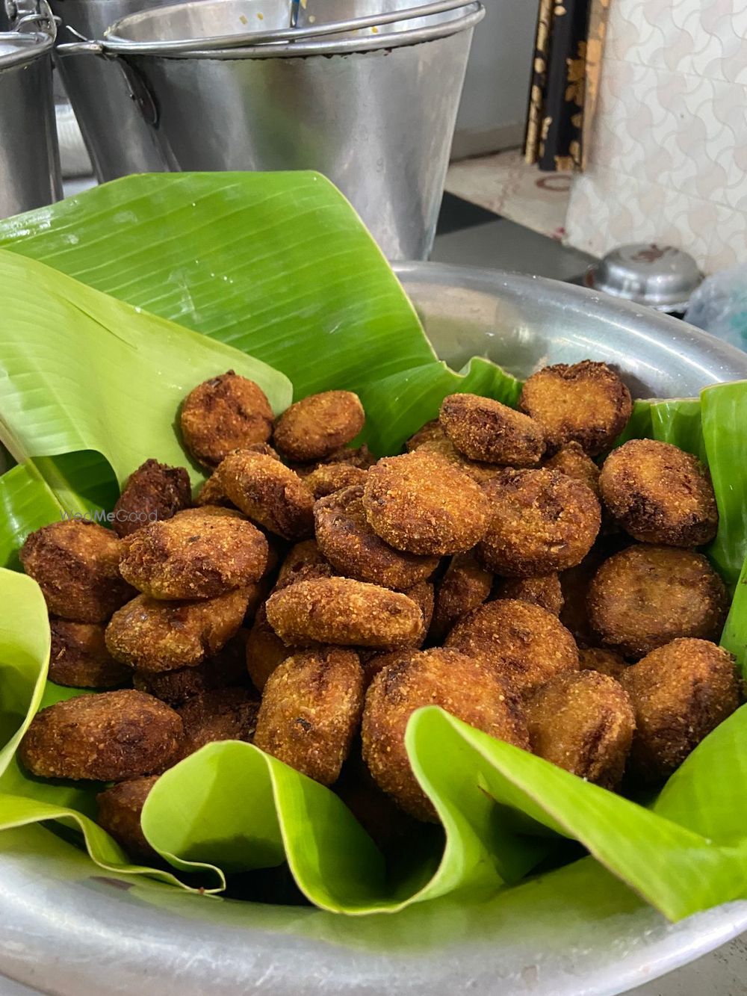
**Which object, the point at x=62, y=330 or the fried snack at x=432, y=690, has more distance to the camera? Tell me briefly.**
The point at x=62, y=330 is farther.

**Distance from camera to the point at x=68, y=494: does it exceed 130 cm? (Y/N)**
N

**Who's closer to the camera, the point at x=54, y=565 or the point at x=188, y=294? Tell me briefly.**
Closer: the point at x=54, y=565

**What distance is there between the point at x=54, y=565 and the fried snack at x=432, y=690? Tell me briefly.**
Approximately 16.5 cm.

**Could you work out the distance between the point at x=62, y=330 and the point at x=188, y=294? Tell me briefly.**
That's roughly 7.3 cm.

